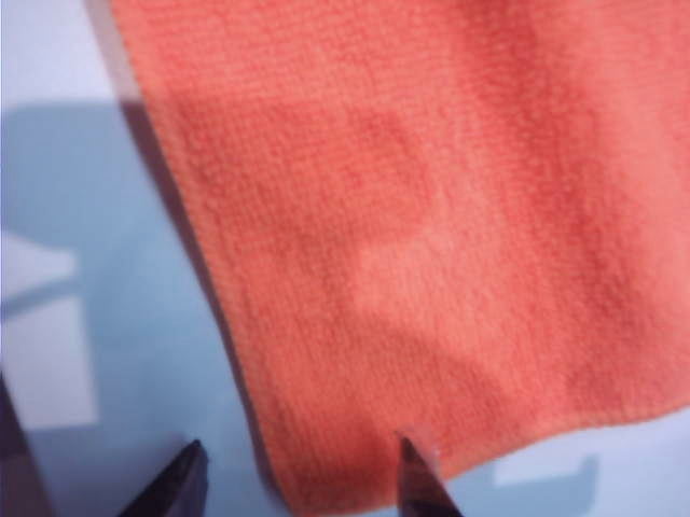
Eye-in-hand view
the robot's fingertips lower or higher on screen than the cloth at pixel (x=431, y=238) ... Lower.
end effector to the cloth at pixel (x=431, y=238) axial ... 3.0 cm.
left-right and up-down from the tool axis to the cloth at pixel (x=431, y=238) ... 2.6 cm right, 3.0 cm up.
